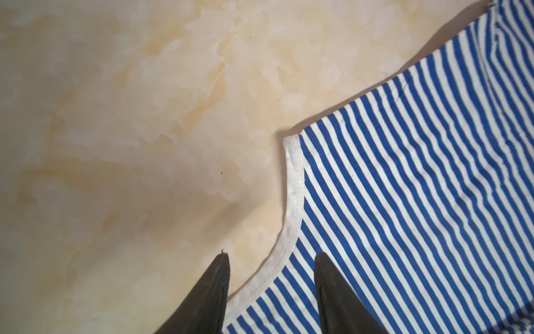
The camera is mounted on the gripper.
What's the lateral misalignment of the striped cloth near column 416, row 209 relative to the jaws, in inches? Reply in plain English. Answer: Laterally, the striped cloth near column 416, row 209 lies away from the gripper tips by 4.8 inches to the right.
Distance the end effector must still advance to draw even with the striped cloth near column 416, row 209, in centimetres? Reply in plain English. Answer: Projected onto the approach axis, the distance from the fingertips to the striped cloth near column 416, row 209 comes to 5.6 centimetres.
